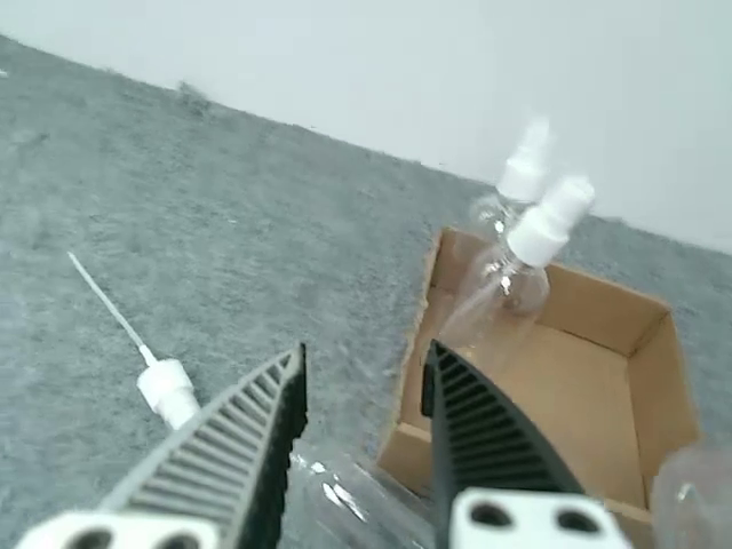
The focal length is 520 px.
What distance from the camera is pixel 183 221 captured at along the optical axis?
13.96 inches

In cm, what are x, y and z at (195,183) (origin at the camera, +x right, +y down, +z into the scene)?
(-12.5, -6.9, 38.4)

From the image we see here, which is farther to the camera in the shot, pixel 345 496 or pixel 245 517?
pixel 345 496

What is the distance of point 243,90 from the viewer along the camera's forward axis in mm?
454

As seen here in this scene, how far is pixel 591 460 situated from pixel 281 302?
0.205 metres

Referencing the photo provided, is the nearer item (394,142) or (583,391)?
(583,391)

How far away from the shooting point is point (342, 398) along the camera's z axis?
0.288m

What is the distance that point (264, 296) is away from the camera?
1.068ft

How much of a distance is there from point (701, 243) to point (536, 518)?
1.705 ft

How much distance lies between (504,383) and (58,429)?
0.798 ft

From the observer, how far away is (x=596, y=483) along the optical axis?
28.7cm

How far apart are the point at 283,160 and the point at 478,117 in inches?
6.67

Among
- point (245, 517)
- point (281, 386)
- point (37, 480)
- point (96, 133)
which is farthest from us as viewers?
point (96, 133)

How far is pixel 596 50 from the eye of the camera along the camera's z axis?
389 millimetres

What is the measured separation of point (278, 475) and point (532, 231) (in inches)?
6.63

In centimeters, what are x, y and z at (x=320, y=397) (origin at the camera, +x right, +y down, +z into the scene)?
(-2.4, 6.7, 28.5)

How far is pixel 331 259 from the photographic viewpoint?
1.186 ft

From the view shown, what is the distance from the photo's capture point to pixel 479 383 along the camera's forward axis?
0.319 ft

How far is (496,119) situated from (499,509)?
416 millimetres

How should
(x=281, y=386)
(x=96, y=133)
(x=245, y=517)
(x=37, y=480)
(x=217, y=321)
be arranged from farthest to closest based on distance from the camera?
(x=96, y=133) > (x=217, y=321) > (x=37, y=480) > (x=281, y=386) > (x=245, y=517)

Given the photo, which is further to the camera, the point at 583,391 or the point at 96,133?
the point at 96,133

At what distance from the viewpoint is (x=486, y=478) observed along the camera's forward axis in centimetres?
7.6

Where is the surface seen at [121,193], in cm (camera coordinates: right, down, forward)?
(-16.8, -5.7, 36.0)
